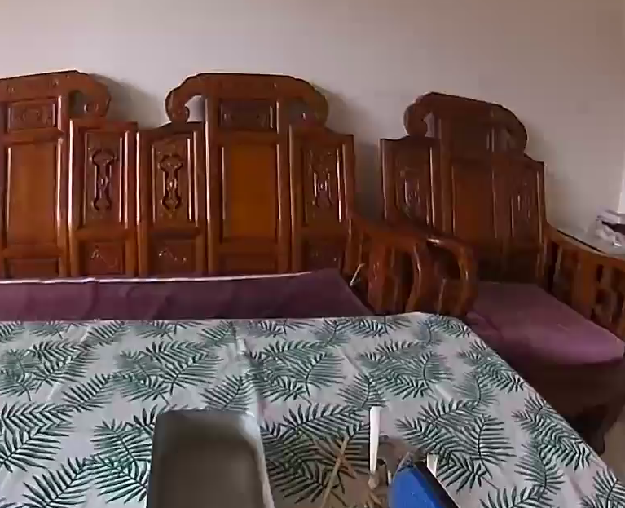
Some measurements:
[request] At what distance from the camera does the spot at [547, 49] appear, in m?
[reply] Around 1.800 m.
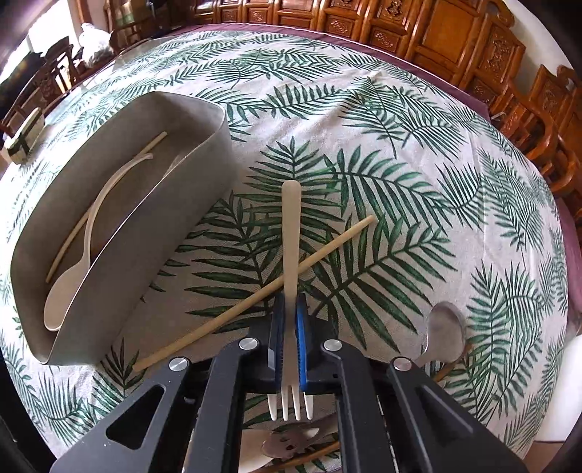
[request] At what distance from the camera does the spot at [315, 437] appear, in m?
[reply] Around 0.096 m.
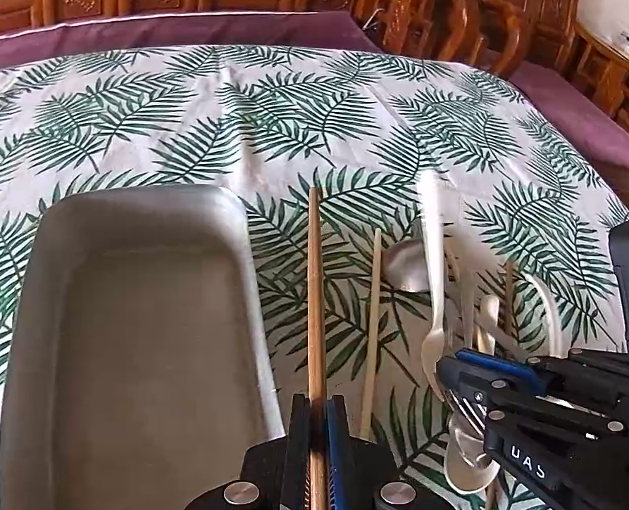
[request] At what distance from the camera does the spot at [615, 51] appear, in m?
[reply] Around 1.128 m.
